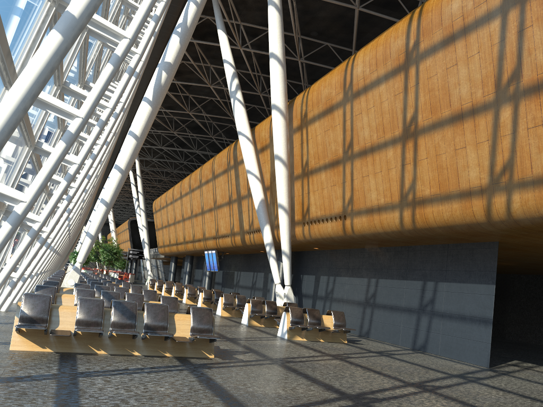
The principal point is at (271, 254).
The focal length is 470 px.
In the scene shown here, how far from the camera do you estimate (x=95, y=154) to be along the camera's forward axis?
10.4 meters

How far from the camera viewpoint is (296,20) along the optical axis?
27.1 meters

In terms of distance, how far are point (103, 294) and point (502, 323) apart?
19.9 metres

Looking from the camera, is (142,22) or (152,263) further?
(152,263)

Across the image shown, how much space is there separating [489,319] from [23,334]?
9916mm

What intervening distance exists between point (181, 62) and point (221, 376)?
31269 millimetres

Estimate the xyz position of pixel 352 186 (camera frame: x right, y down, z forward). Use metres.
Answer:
(2.36, -1.98, 13.62)

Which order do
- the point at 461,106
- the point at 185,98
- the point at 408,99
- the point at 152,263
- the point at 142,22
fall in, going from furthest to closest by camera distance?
the point at 152,263 > the point at 185,98 > the point at 408,99 > the point at 461,106 > the point at 142,22

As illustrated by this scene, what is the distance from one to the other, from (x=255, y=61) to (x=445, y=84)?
2606cm

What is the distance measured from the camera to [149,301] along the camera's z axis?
11.2 metres

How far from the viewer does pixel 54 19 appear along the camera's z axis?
18.5ft

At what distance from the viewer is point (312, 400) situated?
6.00 m

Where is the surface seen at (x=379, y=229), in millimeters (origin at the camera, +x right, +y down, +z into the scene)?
(2963, -684, 12776)

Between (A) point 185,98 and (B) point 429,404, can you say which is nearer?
(B) point 429,404

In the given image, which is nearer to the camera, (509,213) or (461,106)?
(509,213)

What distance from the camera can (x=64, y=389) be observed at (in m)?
5.27

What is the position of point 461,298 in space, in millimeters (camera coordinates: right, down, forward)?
(4914, 1135, 12084)

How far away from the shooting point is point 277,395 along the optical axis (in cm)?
609

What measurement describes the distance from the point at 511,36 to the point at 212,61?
29350 millimetres

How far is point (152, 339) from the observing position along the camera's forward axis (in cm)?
806

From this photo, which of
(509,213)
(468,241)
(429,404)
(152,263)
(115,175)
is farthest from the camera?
(152,263)

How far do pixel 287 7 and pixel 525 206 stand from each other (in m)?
23.2

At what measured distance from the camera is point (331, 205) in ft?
48.7
